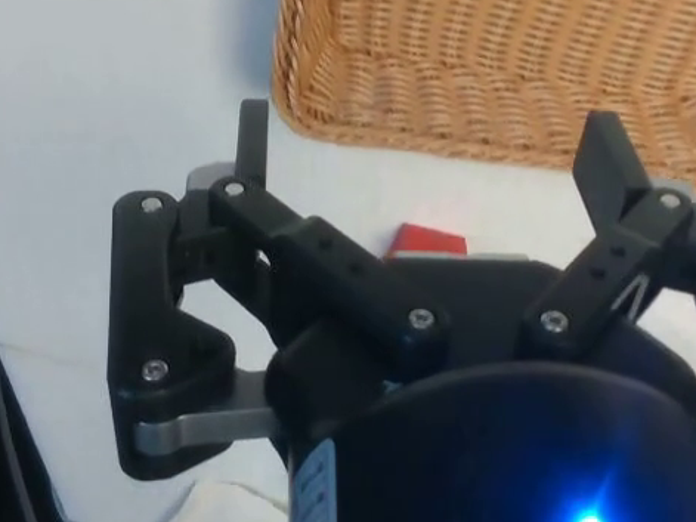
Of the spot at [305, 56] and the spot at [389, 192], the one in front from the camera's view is the spot at [305, 56].
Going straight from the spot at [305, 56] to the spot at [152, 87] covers 12.2 cm.
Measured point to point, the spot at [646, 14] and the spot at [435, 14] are 12.0 cm apart.
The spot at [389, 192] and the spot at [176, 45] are 17.5 cm apart.
